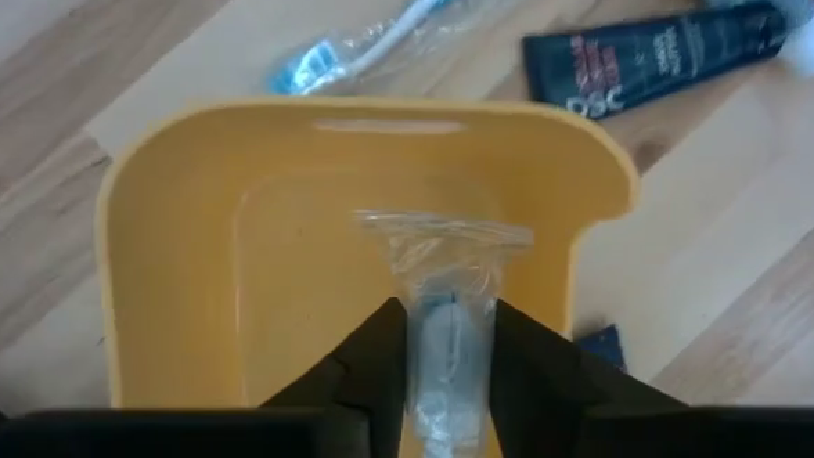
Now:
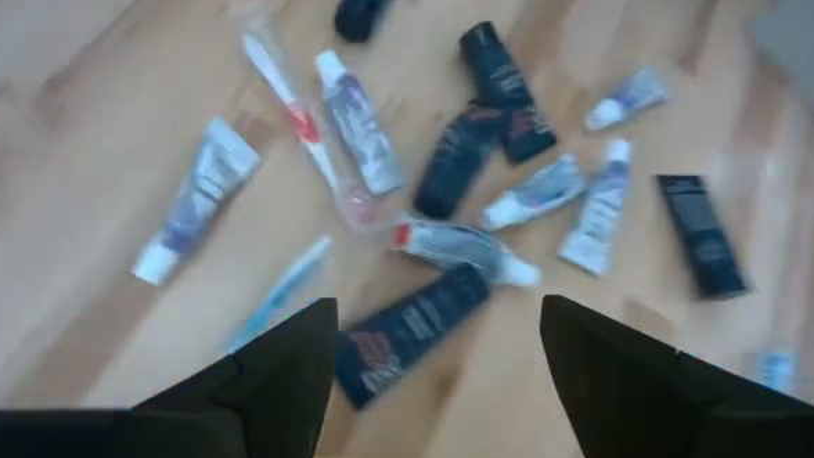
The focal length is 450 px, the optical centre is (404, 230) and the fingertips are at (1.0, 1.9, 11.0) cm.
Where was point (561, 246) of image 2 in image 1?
out of view
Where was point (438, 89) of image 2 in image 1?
out of view
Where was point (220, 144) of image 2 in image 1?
out of view
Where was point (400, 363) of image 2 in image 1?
[622, 97]
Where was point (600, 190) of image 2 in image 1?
out of view
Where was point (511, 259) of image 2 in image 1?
out of view
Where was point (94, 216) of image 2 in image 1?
out of view
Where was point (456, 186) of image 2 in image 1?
out of view
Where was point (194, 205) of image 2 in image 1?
out of view
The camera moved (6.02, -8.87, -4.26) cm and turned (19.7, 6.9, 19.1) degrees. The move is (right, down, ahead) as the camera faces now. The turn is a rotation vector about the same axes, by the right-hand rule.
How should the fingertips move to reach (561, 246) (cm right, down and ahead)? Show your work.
Same point in image 1: out of view, so can't triangulate
Estimated depth ≈ 32.4 cm
Right of the camera = (x - centre x) * depth / focal length = (561 - 404) * 32.4 / 450 = 11.3 cm
Down from the camera = (y - centre y) * depth / focal length = (246 - 230) * 32.4 / 450 = 1.2 cm
From the fingertips = (right, down, depth) - fingertips = (11.3, 1.2, 32.4) - (1.0, 1.9, 11.0) = (10.3, -0.7, 21.4) cm
Would closing now pinch that exact spot? no
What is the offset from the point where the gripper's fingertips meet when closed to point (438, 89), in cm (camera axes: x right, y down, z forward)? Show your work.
Same point in image 1: out of view, so can't triangulate
Estimated depth ≈ 33.8 cm
Right of the camera = (x - centre x) * depth / focal length = (438 - 404) * 33.8 / 450 = 2.6 cm
Down from the camera = (y - centre y) * depth / focal length = (89 - 230) * 33.8 / 450 = -10.6 cm
From the fingertips = (right, down, depth) - fingertips = (2.6, -10.6, 33.8) - (1.0, 1.9, 11.0) = (1.6, -12.5, 22.8) cm
Would closing now pinch that exact spot? no
